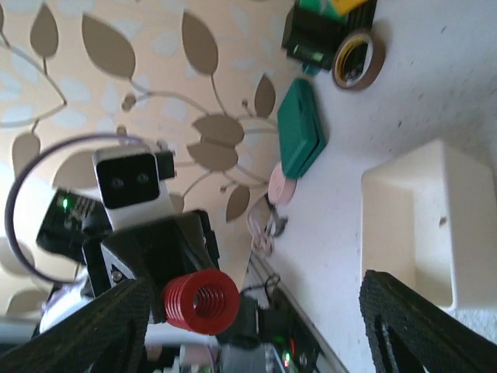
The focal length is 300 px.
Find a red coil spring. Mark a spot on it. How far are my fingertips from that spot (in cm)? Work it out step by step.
Where the fingertips would meet: at (249, 289), depth ≈ 9.6 cm
Red coil spring: at (200, 299), depth ≈ 15.6 cm
Ahead = object depth - fingertip depth = 15.6 - 9.6 = 6.0 cm
Right of the fingertips ≈ -2.5 cm
Down from the fingertips ≈ 2.6 cm
Total distance = √(ahead² + right² + down²) = √(6.0² + (-2.5)² + 2.6²) = 7.0 cm
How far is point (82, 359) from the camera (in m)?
0.065
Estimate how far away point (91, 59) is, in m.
0.668
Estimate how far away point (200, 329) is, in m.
0.144
